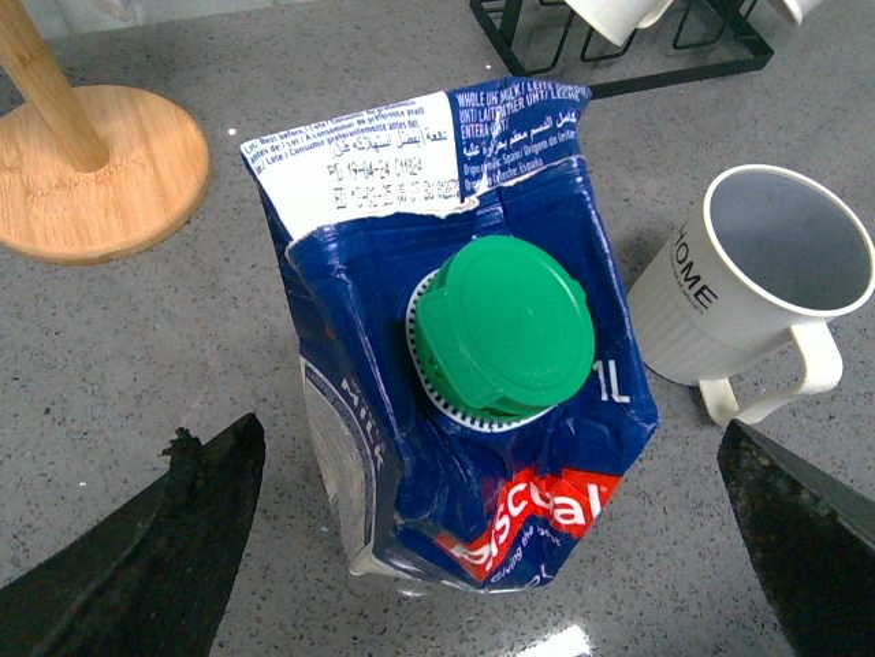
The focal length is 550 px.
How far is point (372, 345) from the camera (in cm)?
8.6
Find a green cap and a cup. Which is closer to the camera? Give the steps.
Green cap: at (502, 327), depth ≈ 8.6 cm
Cup: at (795, 284), depth ≈ 28.1 cm
Comparison: 8.6 < 28.1
Closer: green cap
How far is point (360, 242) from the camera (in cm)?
8.8
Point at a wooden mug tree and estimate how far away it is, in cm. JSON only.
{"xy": [104, 164], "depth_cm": 32.1}
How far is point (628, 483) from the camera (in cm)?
28.3
